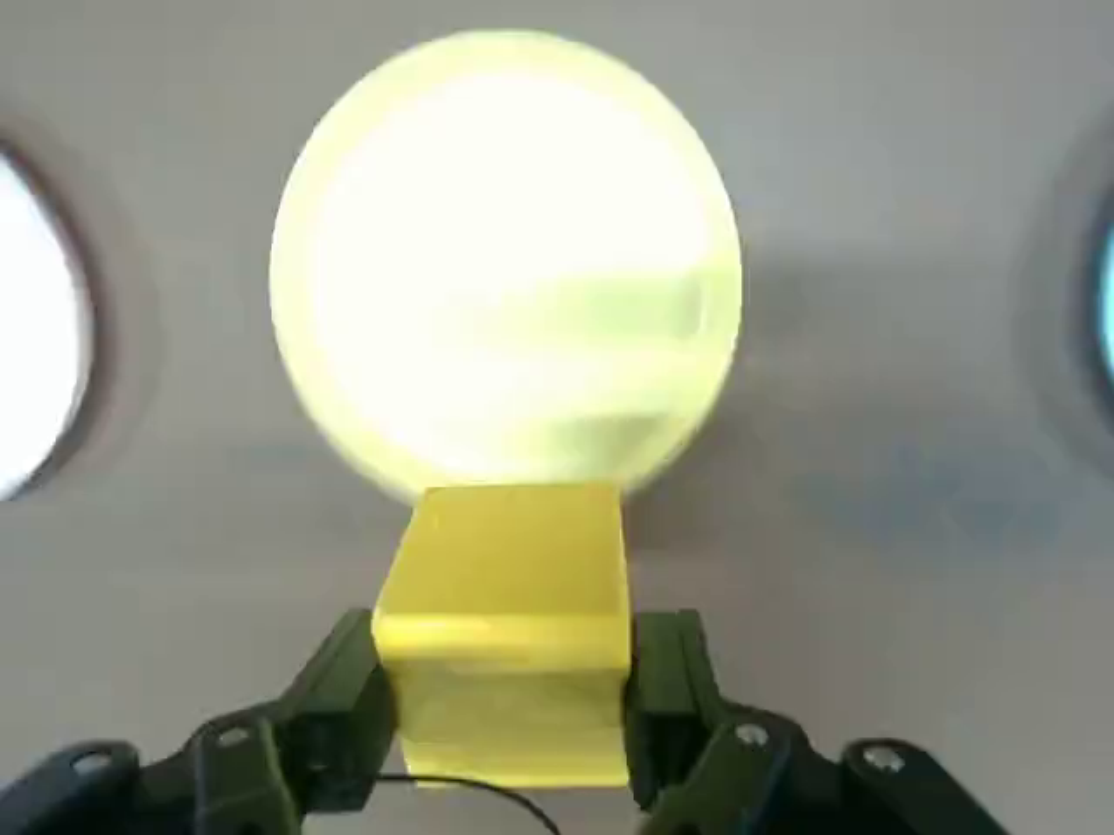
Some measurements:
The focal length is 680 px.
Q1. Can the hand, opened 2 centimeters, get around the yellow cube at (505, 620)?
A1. No

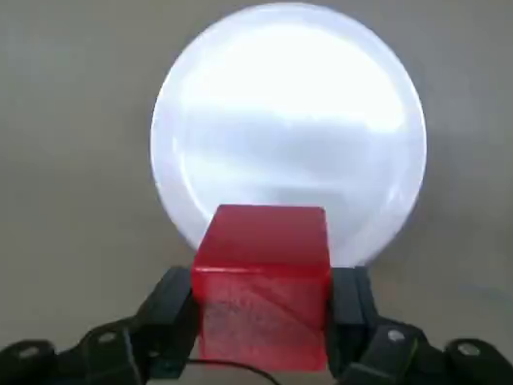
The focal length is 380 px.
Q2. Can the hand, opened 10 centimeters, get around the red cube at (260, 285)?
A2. Yes

